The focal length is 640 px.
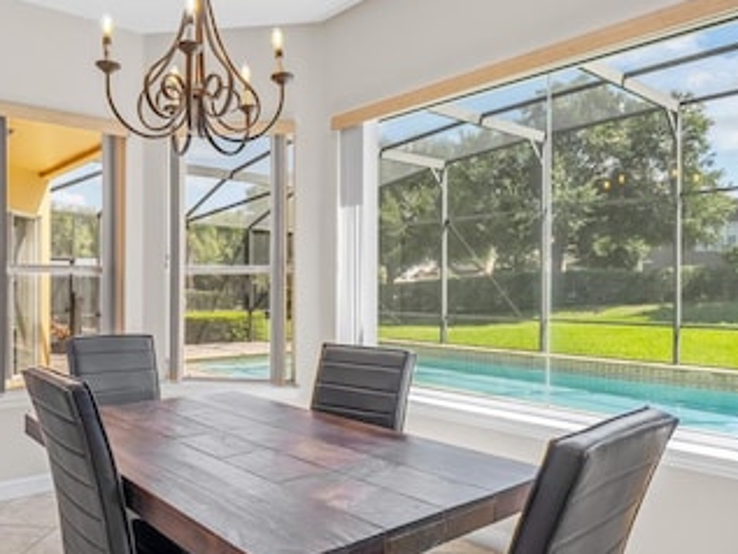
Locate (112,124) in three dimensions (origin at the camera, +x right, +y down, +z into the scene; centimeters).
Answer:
(-167, -99, 394)

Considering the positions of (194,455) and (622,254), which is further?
(622,254)

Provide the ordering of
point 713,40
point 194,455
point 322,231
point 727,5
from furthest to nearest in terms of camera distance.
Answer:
point 322,231 > point 713,40 > point 727,5 > point 194,455

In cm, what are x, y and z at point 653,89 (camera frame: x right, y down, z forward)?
(171, -115, 430)

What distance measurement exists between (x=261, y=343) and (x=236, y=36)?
2064mm

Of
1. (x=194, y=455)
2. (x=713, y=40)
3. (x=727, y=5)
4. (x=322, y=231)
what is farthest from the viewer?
(x=322, y=231)

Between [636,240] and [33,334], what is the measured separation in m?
4.04

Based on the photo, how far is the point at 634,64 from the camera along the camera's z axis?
13.1 ft

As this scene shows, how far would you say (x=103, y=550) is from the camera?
5.17ft

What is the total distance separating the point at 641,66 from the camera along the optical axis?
4.02m

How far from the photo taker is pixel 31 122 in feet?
12.0

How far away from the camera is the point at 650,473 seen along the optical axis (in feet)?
4.48

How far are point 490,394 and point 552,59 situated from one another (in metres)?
1.74

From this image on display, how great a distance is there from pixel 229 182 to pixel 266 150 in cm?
34

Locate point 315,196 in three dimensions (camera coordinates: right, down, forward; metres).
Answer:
(-0.37, -0.52, 4.12)

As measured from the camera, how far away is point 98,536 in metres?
1.58

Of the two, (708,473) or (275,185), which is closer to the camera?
(708,473)

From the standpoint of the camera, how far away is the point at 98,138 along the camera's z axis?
4011mm

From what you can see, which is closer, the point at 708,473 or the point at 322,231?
the point at 708,473

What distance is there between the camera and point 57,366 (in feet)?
12.9

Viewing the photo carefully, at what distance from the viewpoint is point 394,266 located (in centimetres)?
415

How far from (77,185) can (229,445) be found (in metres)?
2.68

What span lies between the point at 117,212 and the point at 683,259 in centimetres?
337
